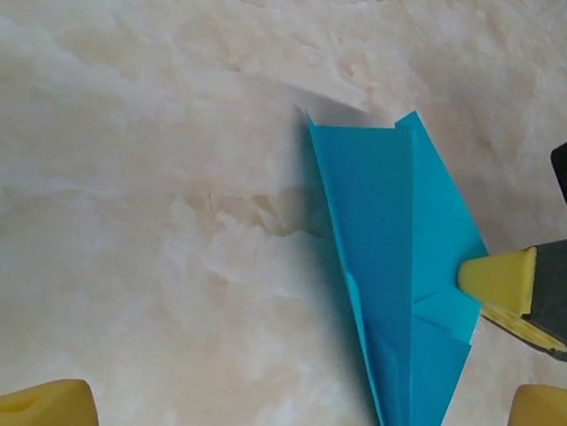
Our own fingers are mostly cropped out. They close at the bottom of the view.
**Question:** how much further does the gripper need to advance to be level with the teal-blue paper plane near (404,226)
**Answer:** approx. 14.0 cm

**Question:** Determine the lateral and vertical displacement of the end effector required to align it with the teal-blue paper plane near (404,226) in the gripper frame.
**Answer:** 4.6 cm to the right and 3.3 cm down

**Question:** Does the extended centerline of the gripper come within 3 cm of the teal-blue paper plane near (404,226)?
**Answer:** no

